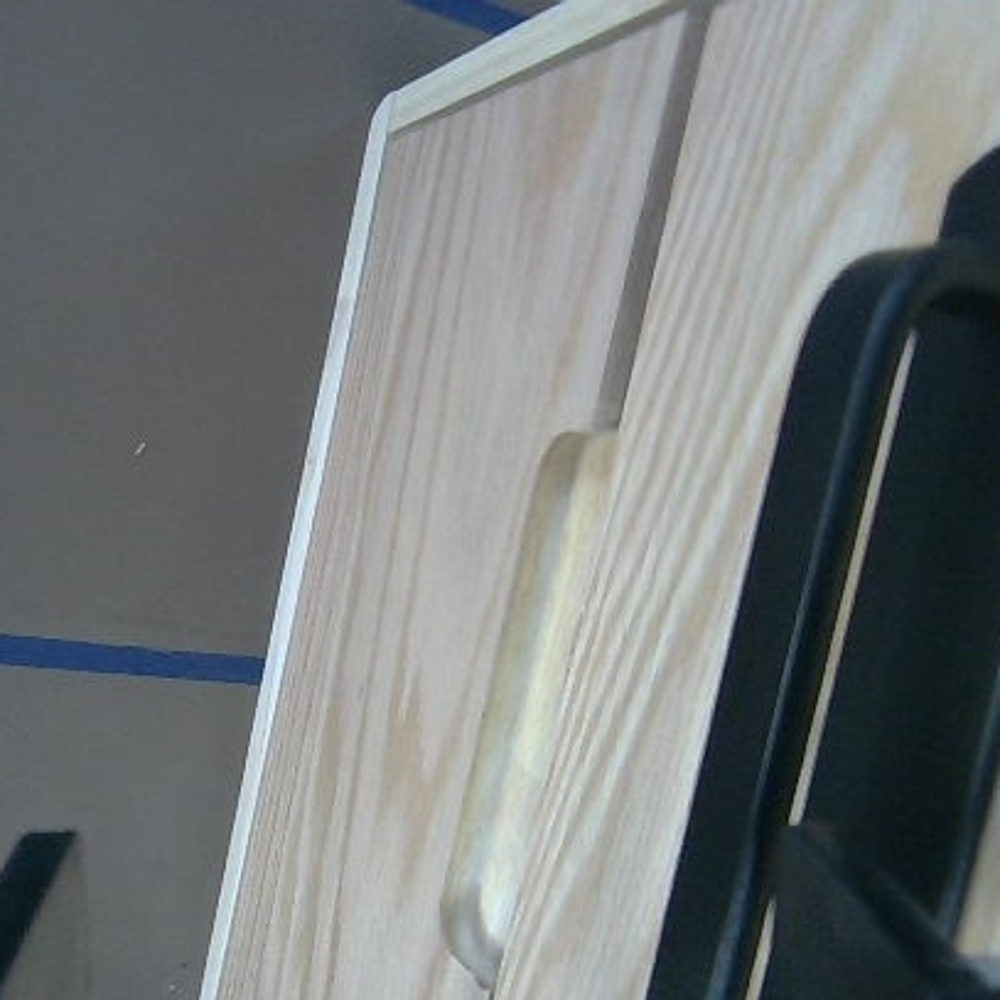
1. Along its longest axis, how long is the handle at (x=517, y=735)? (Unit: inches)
4.9
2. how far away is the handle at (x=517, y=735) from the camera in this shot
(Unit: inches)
10.4
